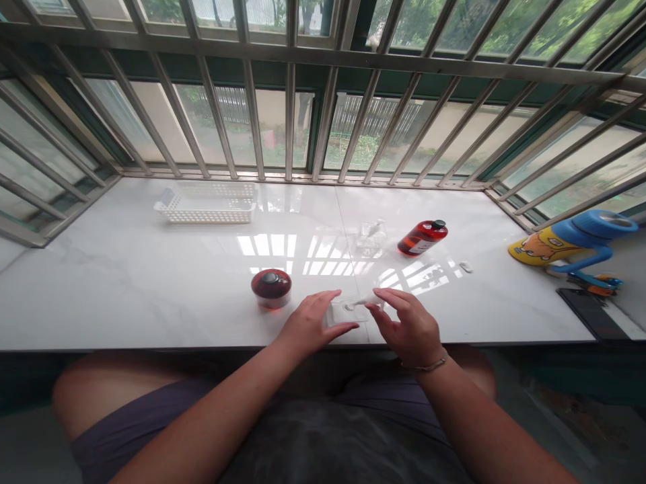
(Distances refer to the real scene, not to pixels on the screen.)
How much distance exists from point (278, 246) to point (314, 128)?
84.1 cm

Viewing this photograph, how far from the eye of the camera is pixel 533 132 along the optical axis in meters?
0.705

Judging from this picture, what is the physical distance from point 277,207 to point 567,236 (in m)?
0.876

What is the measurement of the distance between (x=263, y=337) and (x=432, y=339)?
30.2 centimetres

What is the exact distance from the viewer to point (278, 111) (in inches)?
240.28

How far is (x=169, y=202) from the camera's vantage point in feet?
1.851

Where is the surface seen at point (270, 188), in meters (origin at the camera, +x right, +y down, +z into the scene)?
(-0.204, -0.271, 0.778)

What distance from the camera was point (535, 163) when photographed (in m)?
0.799

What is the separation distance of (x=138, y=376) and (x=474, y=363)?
77.1cm

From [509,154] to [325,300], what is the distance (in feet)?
3.017

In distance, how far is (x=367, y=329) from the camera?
0.453 metres

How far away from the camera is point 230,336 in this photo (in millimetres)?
399

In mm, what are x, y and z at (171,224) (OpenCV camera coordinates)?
(-451, -68, 574)

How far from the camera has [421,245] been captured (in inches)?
21.63

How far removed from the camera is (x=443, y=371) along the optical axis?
12.34 inches

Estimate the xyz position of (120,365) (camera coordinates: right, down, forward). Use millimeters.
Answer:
(-429, 344, 404)

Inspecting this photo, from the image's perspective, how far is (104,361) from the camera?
0.406 m
